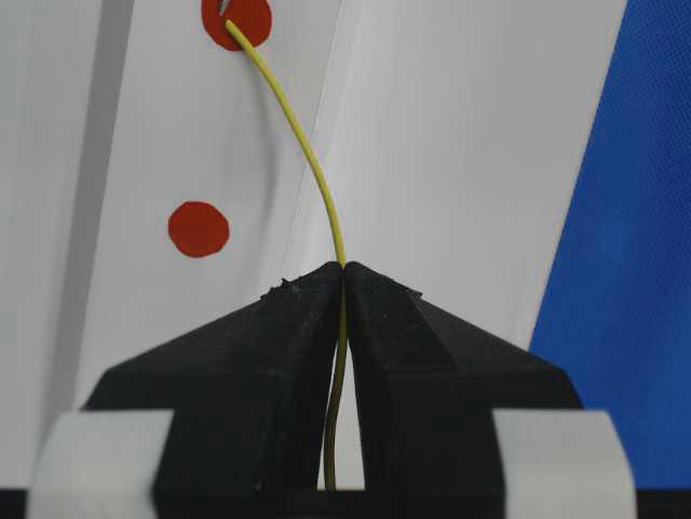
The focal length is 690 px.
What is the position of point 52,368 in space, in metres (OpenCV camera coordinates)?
(-0.094, 0.038, 0.228)

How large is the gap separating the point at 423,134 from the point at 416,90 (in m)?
0.014

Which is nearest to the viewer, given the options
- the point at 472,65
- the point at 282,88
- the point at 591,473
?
the point at 591,473

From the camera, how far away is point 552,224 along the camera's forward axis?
0.231 metres

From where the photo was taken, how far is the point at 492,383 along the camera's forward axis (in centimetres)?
7.5

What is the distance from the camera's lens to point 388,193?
22.5cm

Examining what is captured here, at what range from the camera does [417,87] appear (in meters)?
0.219

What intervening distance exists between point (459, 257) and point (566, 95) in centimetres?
6.3

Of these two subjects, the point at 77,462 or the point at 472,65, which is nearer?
the point at 77,462

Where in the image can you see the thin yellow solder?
(313, 161)

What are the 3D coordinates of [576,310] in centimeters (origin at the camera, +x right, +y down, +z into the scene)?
(8.5, 2.0, 24.0)

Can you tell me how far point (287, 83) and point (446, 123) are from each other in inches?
2.36

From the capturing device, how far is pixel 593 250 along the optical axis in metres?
0.236

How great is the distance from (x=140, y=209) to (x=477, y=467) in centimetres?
15.0

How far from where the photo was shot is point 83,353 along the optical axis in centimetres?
20.5

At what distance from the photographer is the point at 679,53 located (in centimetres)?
22.4

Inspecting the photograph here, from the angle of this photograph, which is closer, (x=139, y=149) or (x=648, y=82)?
(x=139, y=149)

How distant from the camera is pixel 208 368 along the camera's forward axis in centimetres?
7.8
